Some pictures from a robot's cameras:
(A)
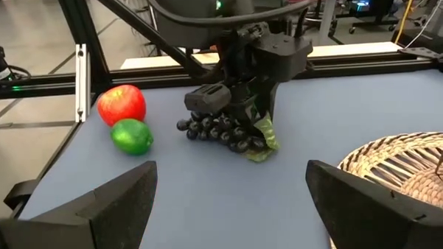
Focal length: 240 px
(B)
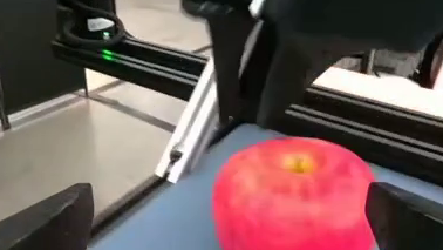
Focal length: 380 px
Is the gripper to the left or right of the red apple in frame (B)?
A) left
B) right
A
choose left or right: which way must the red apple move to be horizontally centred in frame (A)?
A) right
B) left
A
